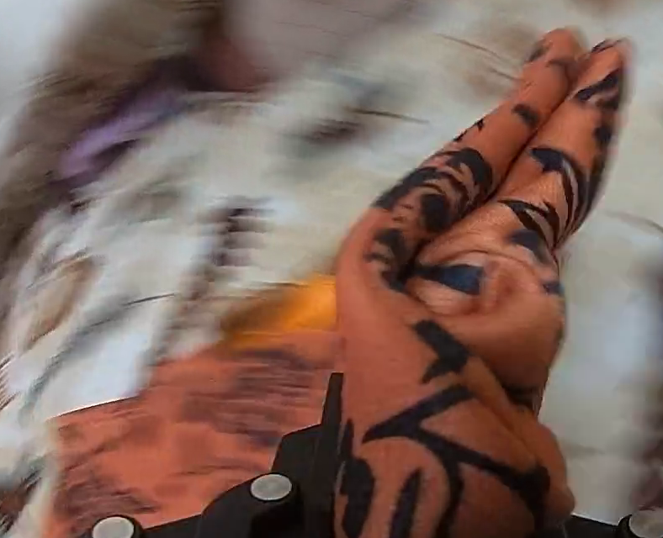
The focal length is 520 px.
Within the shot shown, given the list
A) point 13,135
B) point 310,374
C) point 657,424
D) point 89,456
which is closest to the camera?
point 657,424

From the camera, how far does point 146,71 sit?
2.092ft

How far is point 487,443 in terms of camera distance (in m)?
0.06

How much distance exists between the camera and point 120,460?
33.5 centimetres

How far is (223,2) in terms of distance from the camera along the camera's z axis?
589mm

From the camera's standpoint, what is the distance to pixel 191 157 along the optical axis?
0.61m

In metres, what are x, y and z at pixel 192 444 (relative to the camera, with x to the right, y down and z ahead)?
(-0.090, 0.112, 0.311)

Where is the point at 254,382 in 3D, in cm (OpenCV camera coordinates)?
(-4.9, 7.1, 31.7)

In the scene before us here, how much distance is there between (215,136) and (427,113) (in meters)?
0.30

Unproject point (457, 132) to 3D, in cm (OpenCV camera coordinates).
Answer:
(9.7, -10.6, 38.4)

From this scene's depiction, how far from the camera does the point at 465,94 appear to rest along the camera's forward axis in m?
0.41

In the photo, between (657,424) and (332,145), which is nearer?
(657,424)

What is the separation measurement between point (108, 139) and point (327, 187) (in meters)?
0.38

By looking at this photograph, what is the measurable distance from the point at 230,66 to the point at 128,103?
0.15 metres

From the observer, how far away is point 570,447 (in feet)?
0.71

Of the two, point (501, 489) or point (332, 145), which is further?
point (332, 145)

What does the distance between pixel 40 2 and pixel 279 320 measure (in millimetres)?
941

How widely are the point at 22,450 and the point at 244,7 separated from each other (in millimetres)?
579

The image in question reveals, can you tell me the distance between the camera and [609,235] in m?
0.27

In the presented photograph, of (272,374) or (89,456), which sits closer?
(272,374)

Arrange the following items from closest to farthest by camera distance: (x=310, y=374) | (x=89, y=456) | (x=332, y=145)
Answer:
(x=310, y=374), (x=89, y=456), (x=332, y=145)

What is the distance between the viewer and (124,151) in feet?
2.19

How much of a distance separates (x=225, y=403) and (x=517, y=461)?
11.00 inches
